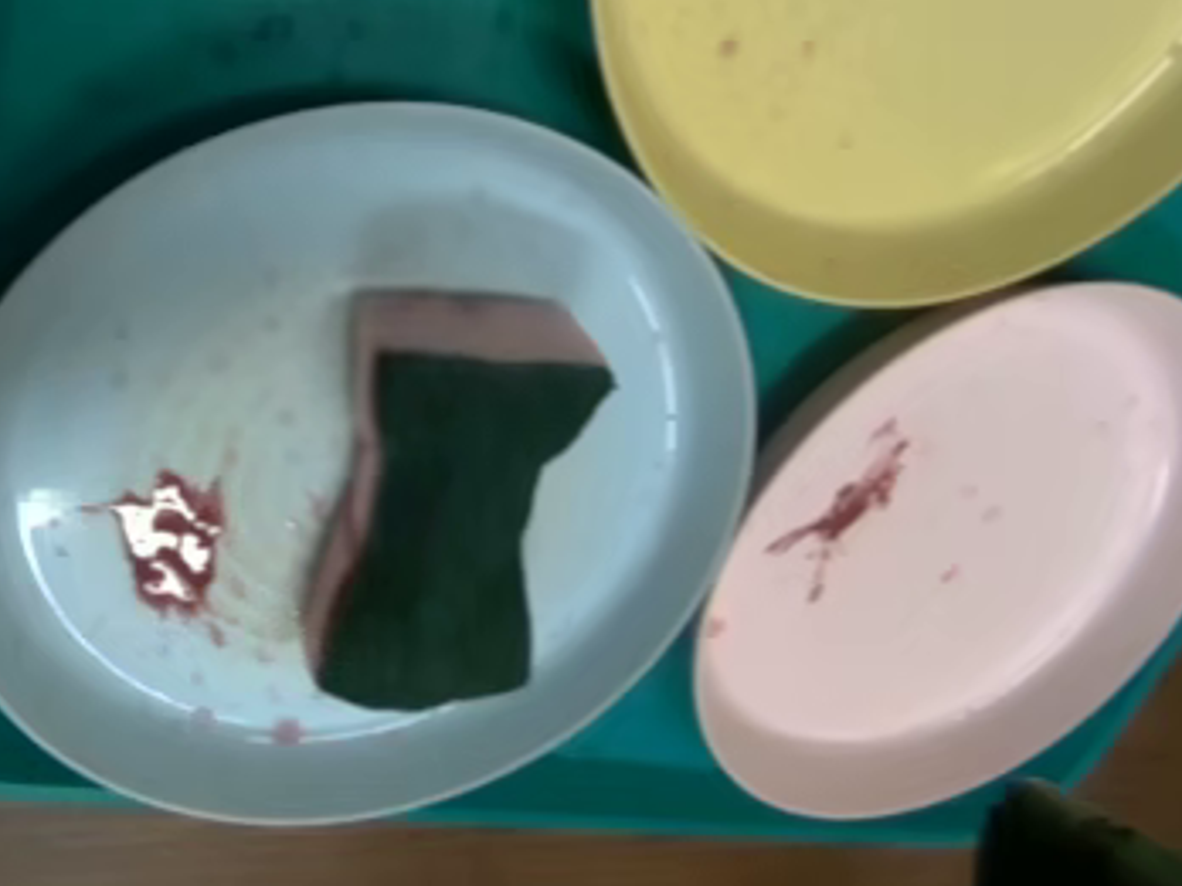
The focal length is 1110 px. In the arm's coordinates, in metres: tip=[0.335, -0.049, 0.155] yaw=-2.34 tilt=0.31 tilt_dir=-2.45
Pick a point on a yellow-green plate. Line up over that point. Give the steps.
Yellow-green plate: pixel (956, 22)
Going straight down, the gripper lands at: (230, 252)
Offset right in the picture: about 0.163 m
Offset up in the picture: about 0.043 m
Picture right, in the arm's axes = (cos(yaw), sin(yaw)) = (cos(-2.34), sin(-2.34)) = (-0.696, -0.718)
Picture up, in the arm's axes = (-sin(yaw), cos(yaw)) = (0.718, -0.696)
Move = offset right * picture right + offset up * picture up = 0.163 * (-0.696, -0.718) + 0.043 * (0.718, -0.696) = (-0.083, -0.147) m
Goal = tip + move = (0.335, -0.049) + (-0.083, -0.147) = (0.252, -0.196) m
Length of the move = sqrt((-0.083)^2 + (-0.147)^2) = 0.169 m
Lined up before moving (within 0.02 m)? 0.169 >= 0.02, so no
